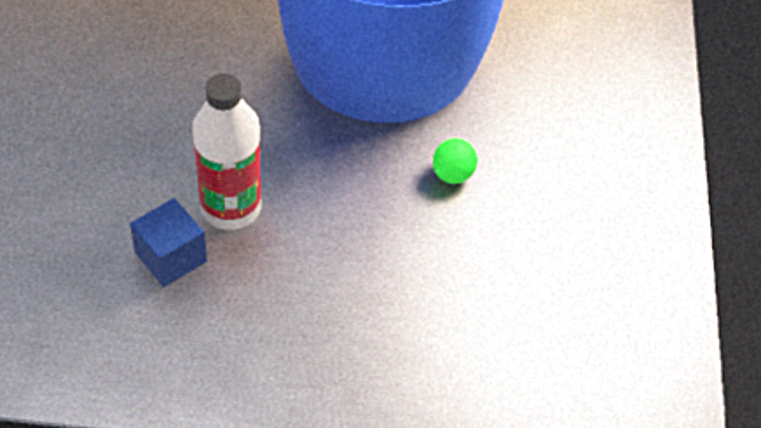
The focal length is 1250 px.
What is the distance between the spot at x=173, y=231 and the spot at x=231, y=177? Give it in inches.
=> 2.8
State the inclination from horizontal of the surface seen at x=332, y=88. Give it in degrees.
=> 80
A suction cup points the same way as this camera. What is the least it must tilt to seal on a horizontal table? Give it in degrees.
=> 37
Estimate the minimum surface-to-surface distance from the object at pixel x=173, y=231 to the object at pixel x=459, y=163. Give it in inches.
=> 9.2
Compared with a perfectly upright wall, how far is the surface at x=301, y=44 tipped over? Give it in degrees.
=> 7
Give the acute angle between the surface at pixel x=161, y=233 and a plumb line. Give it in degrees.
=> 90
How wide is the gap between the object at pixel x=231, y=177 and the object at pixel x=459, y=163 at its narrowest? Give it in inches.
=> 6.5
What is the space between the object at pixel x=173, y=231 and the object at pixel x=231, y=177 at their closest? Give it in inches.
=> 1.0
